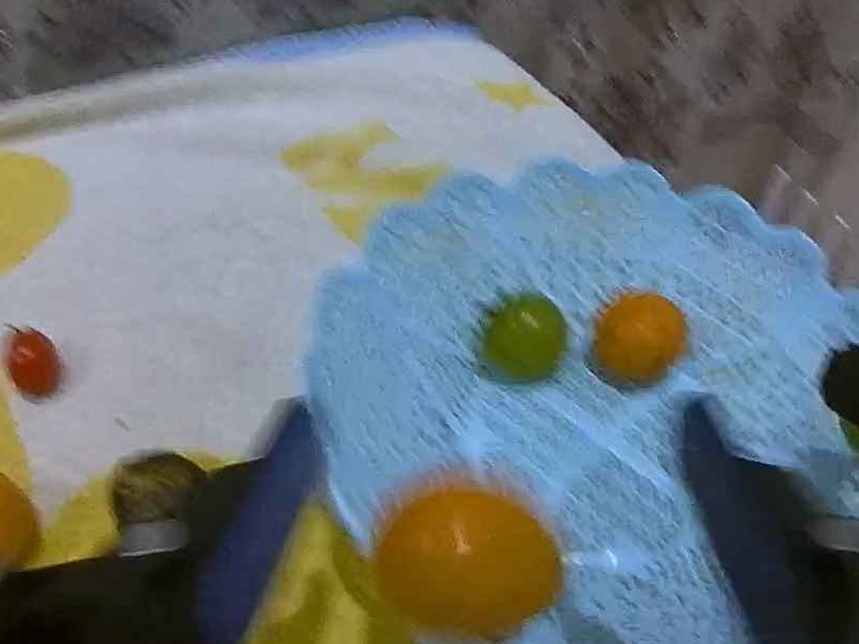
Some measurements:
If the light blue lattice basket near x=718, y=259 were knocked straight sideways toward the farther of the photo's left and right edges, which edge would it head for, right or left?
Options: right | left
-> left
If this photo were turned upside down, which would then appear lower in it: the small orange near x=640, y=335 or the dark fruit near x=155, y=482?
Options: the dark fruit | the small orange
-> the small orange
Horizontally speaking, is the large orange fruit near x=468, y=558 between the small orange near x=640, y=335 and the left edge of the image?
Options: no | yes
-> yes
Which is nearer the left edge of the frame, the small green fruit near x=524, y=335 or the dark fruit near x=155, y=482?
Options: the small green fruit | the dark fruit
-> the dark fruit
